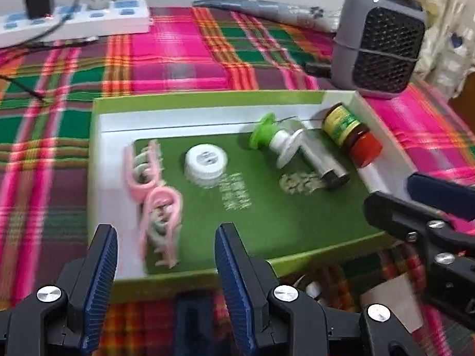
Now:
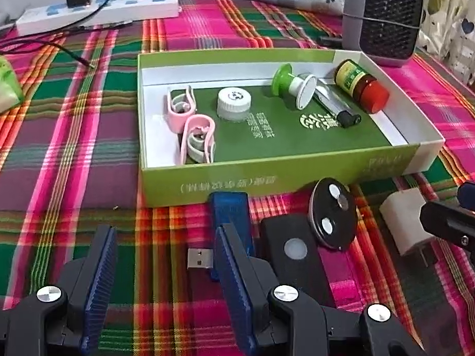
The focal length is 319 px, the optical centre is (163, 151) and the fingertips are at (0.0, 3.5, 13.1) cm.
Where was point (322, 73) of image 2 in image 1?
[308, 115]
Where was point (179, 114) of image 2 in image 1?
[140, 185]
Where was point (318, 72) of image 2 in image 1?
[303, 114]
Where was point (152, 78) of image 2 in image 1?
[113, 123]
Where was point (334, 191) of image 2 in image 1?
[312, 291]
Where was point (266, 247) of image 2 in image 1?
[230, 351]
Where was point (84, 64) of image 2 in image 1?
[39, 99]
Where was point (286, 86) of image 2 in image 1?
[267, 141]
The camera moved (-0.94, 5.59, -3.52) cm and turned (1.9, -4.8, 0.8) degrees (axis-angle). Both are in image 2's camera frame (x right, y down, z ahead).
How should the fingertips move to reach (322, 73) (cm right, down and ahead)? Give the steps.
Match in image 1: (308, 115)
Lens distortion: too large to triangulate
Depth by eye ≈ 29.8 cm
Right of the camera ≈ 16.7 cm
Down from the camera ≈ -8.2 cm
From the fingertips = (right, down, depth) − fingertips = (16.7, -8.2, 29.8) − (0.0, 3.5, 13.1) = (16.7, -11.7, 16.7) cm
Would closing now pinch that exact spot? no
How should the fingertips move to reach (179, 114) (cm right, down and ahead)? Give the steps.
Match in image 1: (140, 185)
Lens distortion: small
With the camera's turn undone = (140, 185) rotated by (-1.9, 4.8, -0.8) degrees = (167, 196)
Shift in y = 196 − 114 = 82 px
Pixels from centre = 196 − 151 = 45 px
Depth = (focal length × move down − pixels from centre × move ahead) ÷ shift = (319 × 5.59 − 45 × (-3.52)) ÷ 82 = (1783.21 − (-158.4)) ÷ 82 = 1941.61 ÷ 82 = 23.7 cm
Right of the camera = (x − centre x) × depth ÷ focal length = (179 − 163) × 23.7 ÷ 319 = 1.2 cm
Down from the camera = (y − centre y) × depth ÷ focal length = (114 − 151) × 23.7 ÷ 319 = -2.7 cm
From the fingertips = (right, down, depth) − fingertips = (1.2, -2.7, 23.7) − (0.0, 3.5, 13.1) = (1.2, -6.2, 10.6) cm
Would closing now pinch that exact spot? no
